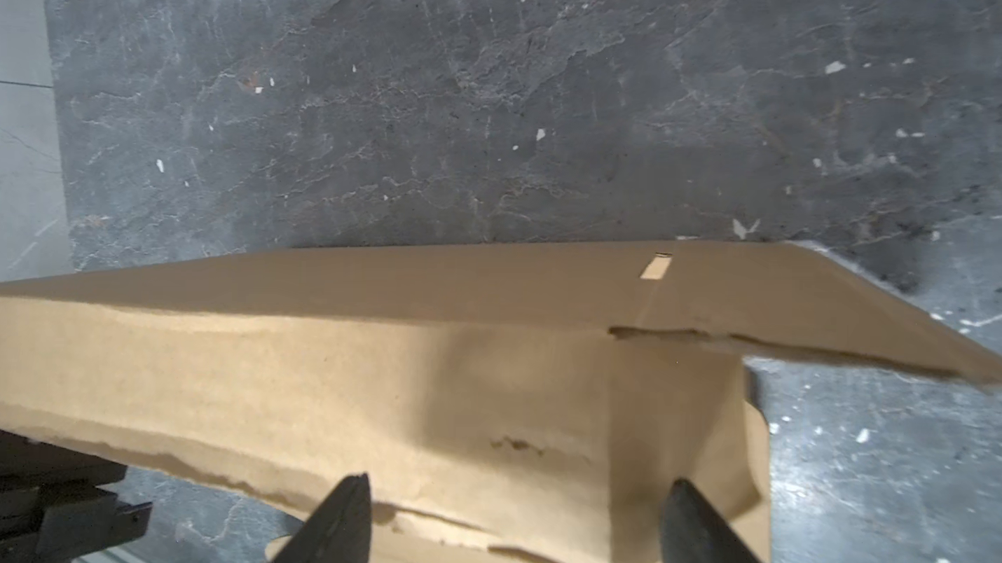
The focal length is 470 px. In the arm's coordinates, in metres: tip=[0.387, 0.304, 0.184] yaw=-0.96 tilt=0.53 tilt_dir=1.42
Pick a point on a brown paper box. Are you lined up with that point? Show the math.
Brown paper box: at (486, 417)
Going straight down, the gripper lands at: (516, 489)
Offset right in the image ≈ -0.007 m
Offset up in the image ≈ 0.013 m
Image right, in the arm's axes = (cos(yaw), sin(yaw)) = (cos(-0.96), sin(-0.96)) = (0.574, -0.819)
Image up, in the arm's axes = (-sin(yaw), cos(yaw)) = (0.819, 0.574)
Move = offset right × image right + offset up × image up = -0.007 × (0.574, -0.819) + 0.013 × (0.819, 0.574) = (0.007, 0.013) m
Goal = tip + move = (0.387, 0.304) + (0.007, 0.013) = (0.394, 0.317) m
Distance to move = √(0.007² + 0.013²) = 0.015 m
Lined up (within 0.02 m)? 0.015 < 0.02, so yes
